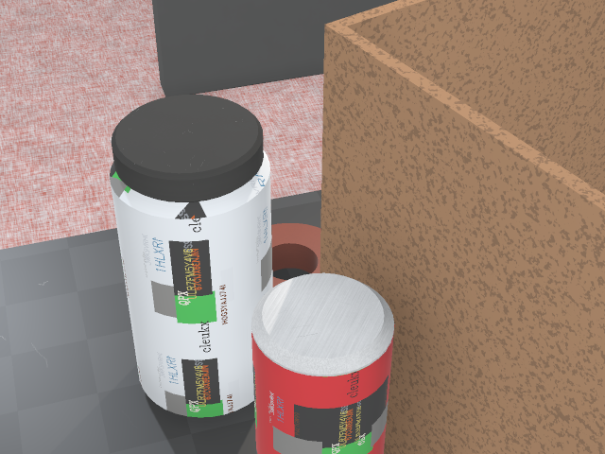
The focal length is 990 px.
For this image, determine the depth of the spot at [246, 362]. 47.8 centimetres
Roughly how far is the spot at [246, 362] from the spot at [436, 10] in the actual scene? 19.5 centimetres
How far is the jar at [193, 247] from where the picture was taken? 42.1 centimetres
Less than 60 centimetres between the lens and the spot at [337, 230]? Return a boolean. true
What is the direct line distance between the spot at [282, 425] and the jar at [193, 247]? 9.2 centimetres
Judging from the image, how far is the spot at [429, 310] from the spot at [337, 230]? 5.8 centimetres
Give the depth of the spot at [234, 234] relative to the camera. 42.5 centimetres
